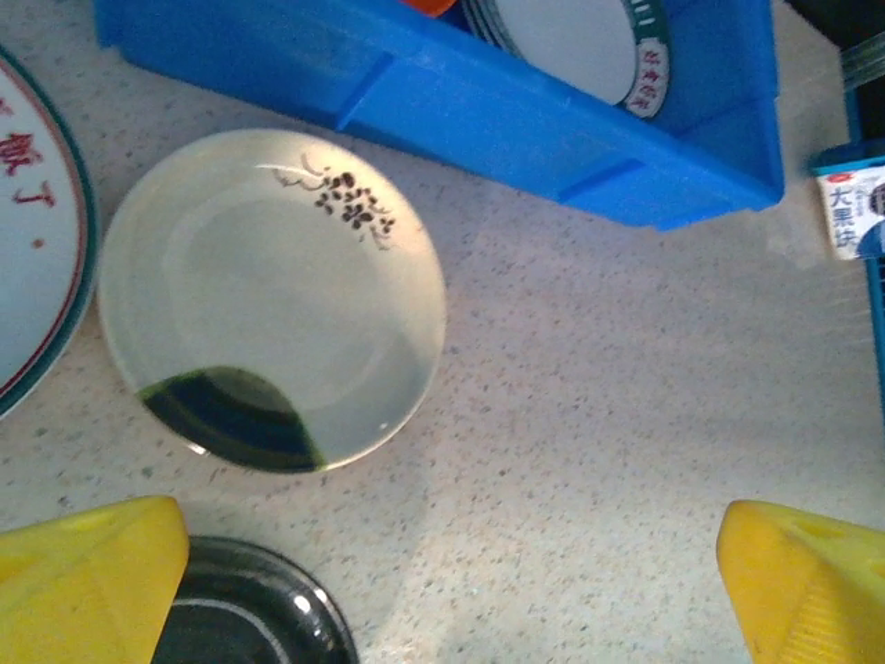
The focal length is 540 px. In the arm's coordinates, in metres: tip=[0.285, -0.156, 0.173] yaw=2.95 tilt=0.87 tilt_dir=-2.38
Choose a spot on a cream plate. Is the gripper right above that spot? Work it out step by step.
Cream plate: pixel (270, 296)
Spot straight below the gripper: (231, 474)
Error right in the picture ≈ 0.009 m
Error up in the picture ≈ 0.078 m
Picture right, in the arm's axes = (cos(yaw), sin(yaw)) = (cos(2.95), sin(2.95)) = (-0.982, 0.190)
Picture up, in the arm's axes = (-sin(yaw), cos(yaw)) = (-0.190, -0.982)
Move = error right × picture right + error up × picture up = 0.009 × (-0.982, 0.190) + 0.078 × (-0.190, -0.982) = (-0.024, -0.075) m
Target = tip + move = (0.285, -0.156) + (-0.024, -0.075) = (0.261, -0.231) m
Distance to move = √((-0.024)² + (-0.075)²) = 0.079 m
Lined up (within 0.02 m)? 0.079 ≥ 0.02, so no
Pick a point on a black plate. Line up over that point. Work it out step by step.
Black plate: pixel (242, 614)
Spot straight below the gripper: (231, 474)
Error right in the picture ≈ 0.005 m
Error up in the picture ≈ -0.052 m
Picture right, in the arm's axes = (cos(yaw), sin(yaw)) = (cos(2.95), sin(2.95)) = (-0.982, 0.190)
Picture up, in the arm's axes = (-sin(yaw), cos(yaw)) = (-0.190, -0.982)
Move = error right × picture right + error up × picture up = 0.005 × (-0.982, 0.190) + (-0.052) × (-0.190, -0.982) = (0.005, 0.052) m
Target = tip + move = (0.285, -0.156) + (0.005, 0.052) = (0.290, -0.104) m
Distance to move = √(0.005² + 0.052²) = 0.052 m
Lined up already (within 0.02 m)? 0.052 ≥ 0.02, so no
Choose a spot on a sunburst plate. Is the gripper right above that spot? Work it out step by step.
Sunburst plate: pixel (28, 235)
Spot straight below the gripper: (231, 474)
Error right in the picture ≈ -0.080 m
Error up in the picture ≈ 0.085 m
Picture right, in the arm's axes = (cos(yaw), sin(yaw)) = (cos(2.95), sin(2.95)) = (-0.982, 0.190)
Picture up, in the arm's axes = (-sin(yaw), cos(yaw)) = (-0.190, -0.982)
Move = error right × picture right + error up × picture up = -0.080 × (-0.982, 0.190) + 0.085 × (-0.190, -0.982) = (0.062, -0.099) m
Target = tip + move = (0.285, -0.156) + (0.062, -0.099) = (0.347, -0.255) m
Distance to move = √(0.062² + (-0.099)²) = 0.117 m
Lined up (within 0.02 m)? 0.117 ≥ 0.02, so no
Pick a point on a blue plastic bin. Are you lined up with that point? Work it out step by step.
Blue plastic bin: pixel (416, 97)
Spot straight below the gripper: (231, 474)
Error right in the picture ≈ 0.051 m
Error up in the picture ≈ 0.163 m
Picture right, in the arm's axes = (cos(yaw), sin(yaw)) = (cos(2.95), sin(2.95)) = (-0.982, 0.190)
Picture up, in the arm's axes = (-sin(yaw), cos(yaw)) = (-0.190, -0.982)
Move = error right × picture right + error up × picture up = 0.051 × (-0.982, 0.190) + 0.163 × (-0.190, -0.982) = (-0.081, -0.150) m
Target = tip + move = (0.285, -0.156) + (-0.081, -0.150) = (0.204, -0.306) m
Distance to move = √((-0.081)² + (-0.150)²) = 0.170 m
Lined up (within 0.02 m)? 0.170 ≥ 0.02, so no
